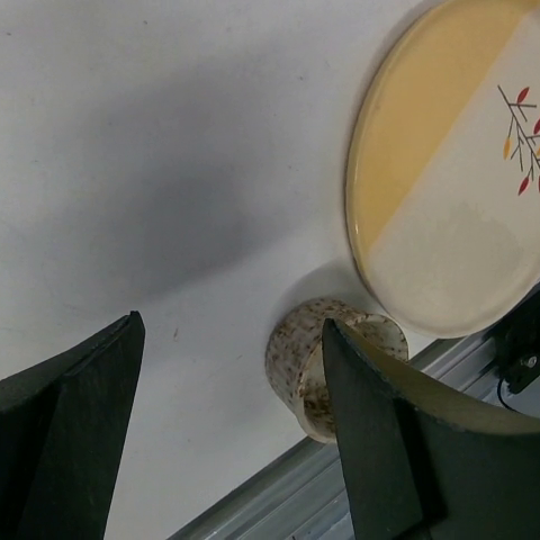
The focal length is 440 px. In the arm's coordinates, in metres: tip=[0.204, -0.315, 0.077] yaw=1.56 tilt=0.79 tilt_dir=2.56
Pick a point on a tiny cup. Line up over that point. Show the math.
Tiny cup: at (302, 360)
Going straight down, the gripper lands at: (169, 279)
Gap right in the image ≈ 0.054 m
Gap up in the image ≈ -0.039 m
Image right, in the arm's axes = (cos(yaw), sin(yaw)) = (cos(1.56), sin(1.56)) = (0.011, 1.000)
Image up, in the arm's axes = (-sin(yaw), cos(yaw)) = (-1.000, 0.011)
Move = gap right * image right + gap up * image up = 0.054 * (0.011, 1.000) + (-0.039) * (-1.000, 0.011) = (0.040, 0.054) m
Target = tip + move = (0.204, -0.315) + (0.040, 0.054) = (0.244, -0.261) m
Distance to move = sqrt(0.040^2 + 0.054^2) = 0.067 m
Already lined up (within 0.02 m)? 0.067 >= 0.02, so no
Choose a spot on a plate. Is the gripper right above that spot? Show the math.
Plate: at (466, 169)
Going straight down, the gripper lands at: (169, 279)
Gap right in the image ≈ 0.186 m
Gap up in the image ≈ 0.052 m
Image right, in the arm's axes = (cos(yaw), sin(yaw)) = (cos(1.56), sin(1.56)) = (0.011, 1.000)
Image up, in the arm's axes = (-sin(yaw), cos(yaw)) = (-1.000, 0.011)
Move = gap right * image right + gap up * image up = 0.186 * (0.011, 1.000) + 0.052 * (-1.000, 0.011) = (-0.050, 0.187) m
Target = tip + move = (0.204, -0.315) + (-0.050, 0.187) = (0.154, -0.128) m
Distance to move = sqrt((-0.050)^2 + 0.187^2) = 0.194 m
Lined up (within 0.02 m)? 0.194 >= 0.02, so no
